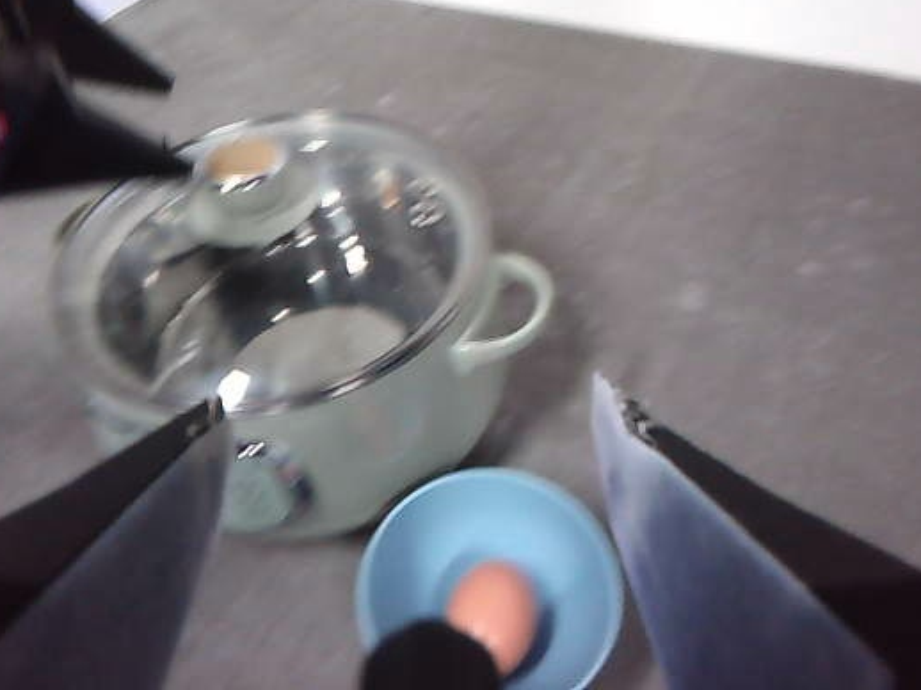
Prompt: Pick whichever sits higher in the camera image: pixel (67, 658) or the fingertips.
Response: The fingertips are higher in the camera image.

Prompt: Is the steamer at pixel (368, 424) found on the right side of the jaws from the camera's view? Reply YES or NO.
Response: NO.

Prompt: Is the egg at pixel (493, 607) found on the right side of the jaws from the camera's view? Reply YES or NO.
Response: YES.

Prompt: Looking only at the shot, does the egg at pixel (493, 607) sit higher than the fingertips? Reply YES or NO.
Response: NO.

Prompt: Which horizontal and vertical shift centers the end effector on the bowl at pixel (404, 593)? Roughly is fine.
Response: Left 1 centimetre, down 23 centimetres.

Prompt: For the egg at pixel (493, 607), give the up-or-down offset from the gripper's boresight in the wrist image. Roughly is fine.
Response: Down 22 centimetres.

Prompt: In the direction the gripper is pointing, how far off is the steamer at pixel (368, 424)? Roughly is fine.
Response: ~21 centimetres.

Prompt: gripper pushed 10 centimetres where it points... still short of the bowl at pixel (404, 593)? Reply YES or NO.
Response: YES.

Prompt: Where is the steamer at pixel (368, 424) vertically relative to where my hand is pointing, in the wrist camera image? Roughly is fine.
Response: Down 14 centimetres.

